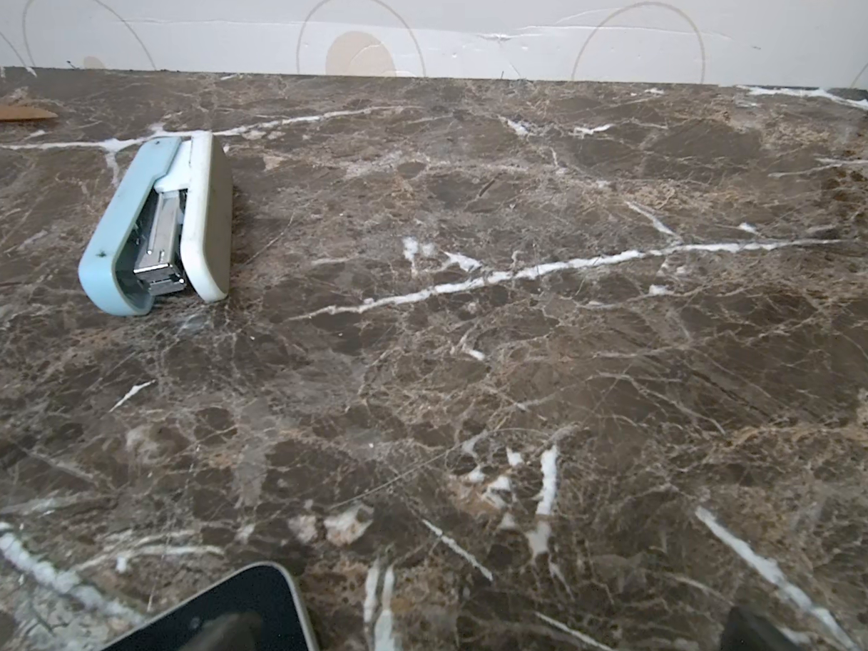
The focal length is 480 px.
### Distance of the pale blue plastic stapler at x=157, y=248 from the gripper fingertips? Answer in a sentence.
The gap from the gripper tips to the pale blue plastic stapler at x=157, y=248 is around 8.2 in.

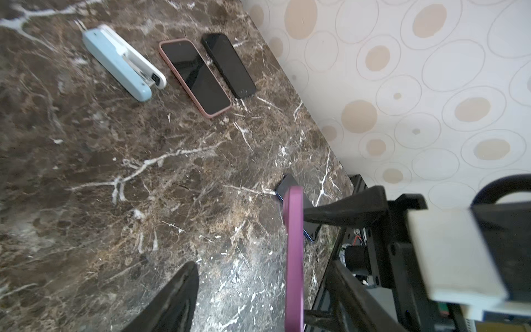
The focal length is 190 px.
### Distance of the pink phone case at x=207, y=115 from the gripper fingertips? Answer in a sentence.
The gap from the gripper tips to the pink phone case at x=207, y=115 is around 12.4 in.

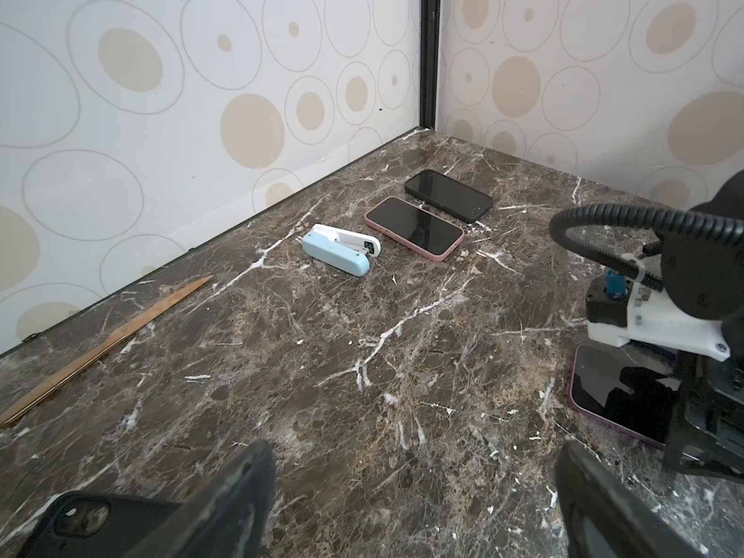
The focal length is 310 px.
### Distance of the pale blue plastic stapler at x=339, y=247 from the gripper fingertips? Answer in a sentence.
The gap from the gripper tips to the pale blue plastic stapler at x=339, y=247 is around 13.6 in.

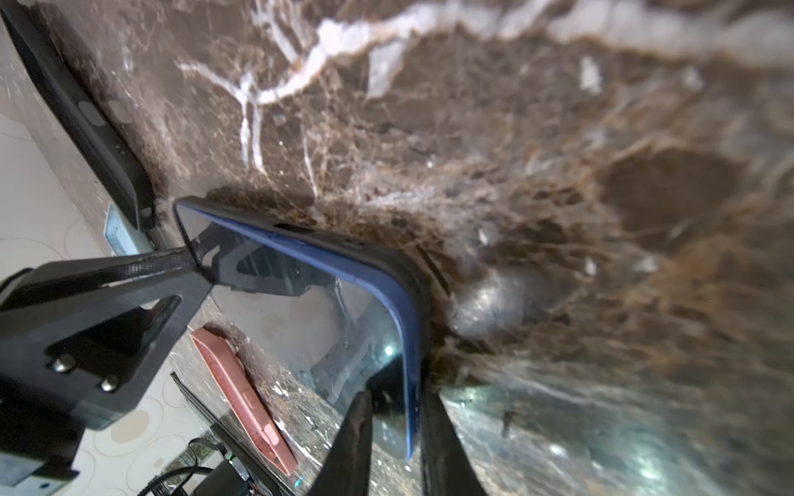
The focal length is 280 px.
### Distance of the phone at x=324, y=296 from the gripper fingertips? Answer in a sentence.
The gap from the gripper tips to the phone at x=324, y=296 is around 1.6 in.

